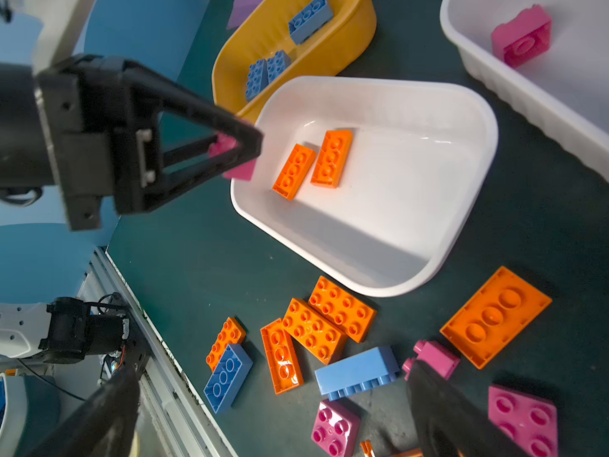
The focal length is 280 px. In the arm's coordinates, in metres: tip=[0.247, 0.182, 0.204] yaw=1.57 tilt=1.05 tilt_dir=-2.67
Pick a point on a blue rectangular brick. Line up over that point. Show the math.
Blue rectangular brick: at (366, 370)
Where the gripper would land: (410, 360)
Offset right in the image ~ -0.027 m
Offset up in the image ~ -0.007 m
Image right, in the arm's axes = (cos(yaw), sin(yaw)) = (cos(1.57), sin(1.57)) = (0.001, 1.000)
Image up, in the arm's axes = (-sin(yaw), cos(yaw)) = (-1.000, 0.001)
Move = offset right * image right + offset up * image up = -0.027 * (0.001, 1.000) + (-0.007) * (-1.000, 0.001) = (0.007, -0.027) m
Goal = tip + move = (0.247, 0.182) + (0.007, -0.027) = (0.254, 0.155) m
Distance to move = sqrt(0.007**2 + (-0.027)**2) = 0.028 m
Lined up before moving (within 0.02 m)? 0.028 >= 0.02, so no
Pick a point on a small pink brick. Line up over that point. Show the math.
Small pink brick: at (522, 414)
Where the gripper would land: (410, 360)
Offset right in the image ~ 0.064 m
Offset up in the image ~ -0.027 m
Image right, in the arm's axes = (cos(yaw), sin(yaw)) = (cos(1.57), sin(1.57)) = (0.001, 1.000)
Image up, in the arm's axes = (-sin(yaw), cos(yaw)) = (-1.000, 0.001)
Move = offset right * image right + offset up * image up = 0.064 * (0.001, 1.000) + (-0.027) * (-1.000, 0.001) = (0.027, 0.064) m
Goal = tip + move = (0.247, 0.182) + (0.027, 0.064) = (0.274, 0.246) m
Distance to move = sqrt(0.027**2 + 0.064**2) = 0.069 m
Lined up before moving (within 0.02 m)? 0.069 >= 0.02, so no
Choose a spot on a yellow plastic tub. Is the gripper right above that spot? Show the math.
Yellow plastic tub: at (338, 42)
Where the gripper would land: (410, 360)
Offset right in the image ~ -0.005 m
Offset up in the image ~ 0.314 m
Image right, in the arm's axes = (cos(yaw), sin(yaw)) = (cos(1.57), sin(1.57)) = (0.001, 1.000)
Image up, in the arm's axes = (-sin(yaw), cos(yaw)) = (-1.000, 0.001)
Move = offset right * image right + offset up * image up = -0.005 * (0.001, 1.000) + 0.314 * (-1.000, 0.001) = (-0.314, -0.005) m
Goal = tip + move = (0.247, 0.182) + (-0.314, -0.005) = (-0.067, 0.177) m
Distance to move = sqrt((-0.314)**2 + (-0.005)**2) = 0.314 m
Lined up (within 0.02 m)? 0.314 >= 0.02, so no
